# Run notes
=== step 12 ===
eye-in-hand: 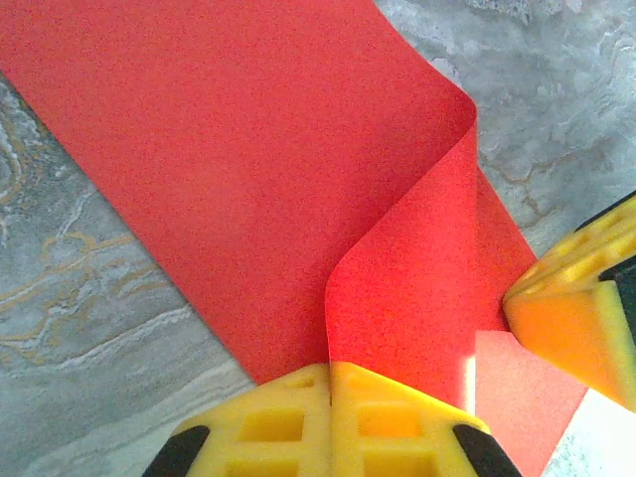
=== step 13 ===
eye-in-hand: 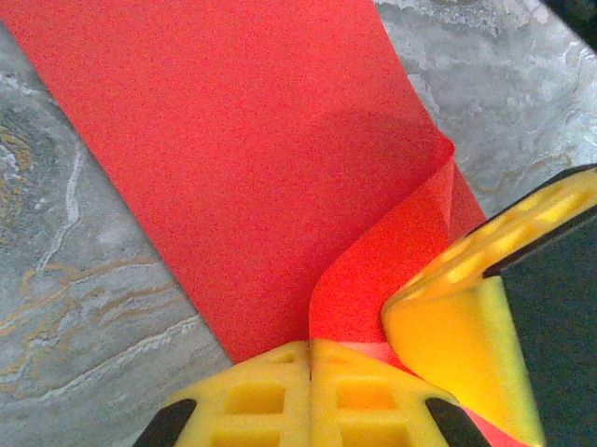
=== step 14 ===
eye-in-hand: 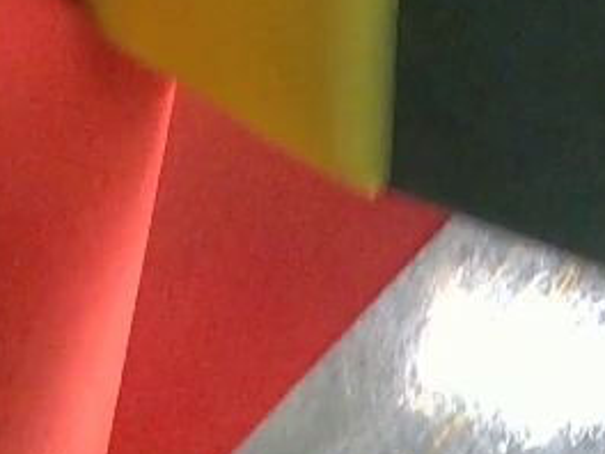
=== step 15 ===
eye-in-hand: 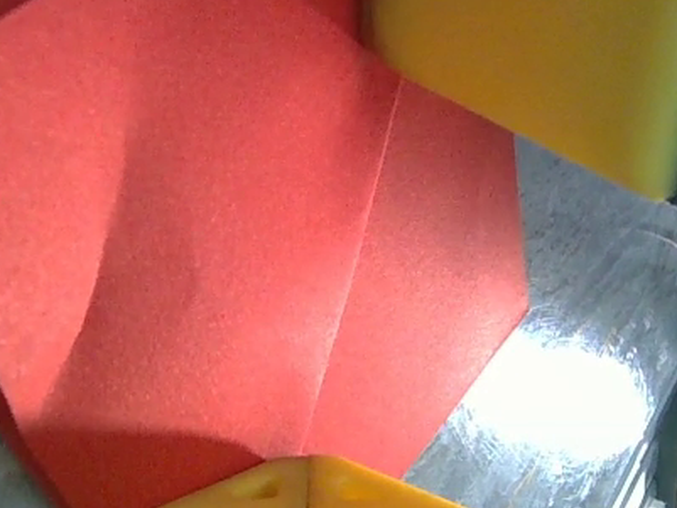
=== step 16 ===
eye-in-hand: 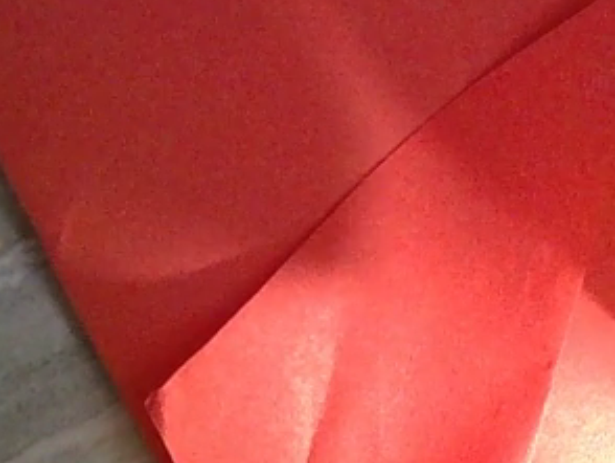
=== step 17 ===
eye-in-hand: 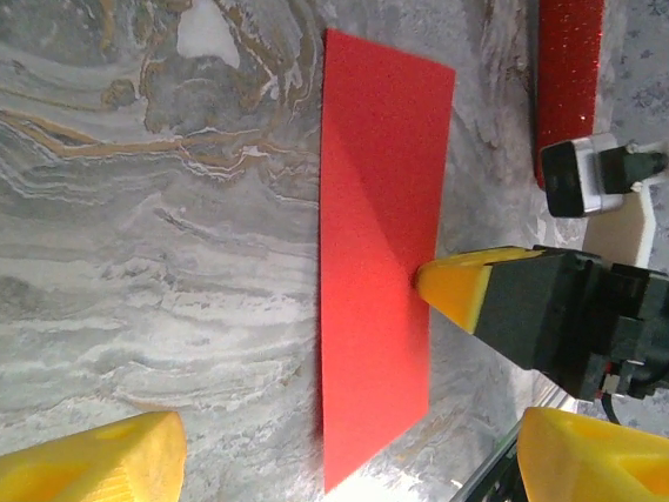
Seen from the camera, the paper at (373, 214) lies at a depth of 21.3 centimetres.
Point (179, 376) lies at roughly 14.7 centimetres from the camera.
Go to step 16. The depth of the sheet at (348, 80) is 7.8 centimetres.
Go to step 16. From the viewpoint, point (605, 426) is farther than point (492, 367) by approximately 2.9 centimetres.
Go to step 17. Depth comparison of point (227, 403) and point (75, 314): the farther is point (227, 403).
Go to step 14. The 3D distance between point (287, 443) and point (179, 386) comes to 2.8 centimetres.
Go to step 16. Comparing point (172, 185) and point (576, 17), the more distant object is point (576, 17).
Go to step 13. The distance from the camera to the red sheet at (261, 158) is 9.8 centimetres.
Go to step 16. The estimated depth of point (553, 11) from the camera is 9.9 centimetres.
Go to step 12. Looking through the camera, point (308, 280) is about 10.0 centimetres away.
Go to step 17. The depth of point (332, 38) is 17.5 centimetres.
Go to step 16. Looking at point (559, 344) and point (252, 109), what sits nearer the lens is point (252, 109).
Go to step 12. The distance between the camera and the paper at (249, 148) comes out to 9.8 centimetres.
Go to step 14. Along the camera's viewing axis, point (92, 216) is 10.4 centimetres out.
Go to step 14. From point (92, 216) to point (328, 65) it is 4.2 centimetres.
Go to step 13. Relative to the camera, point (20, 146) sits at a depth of 7.7 centimetres.
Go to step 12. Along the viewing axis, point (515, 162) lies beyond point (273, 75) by 3.5 centimetres.
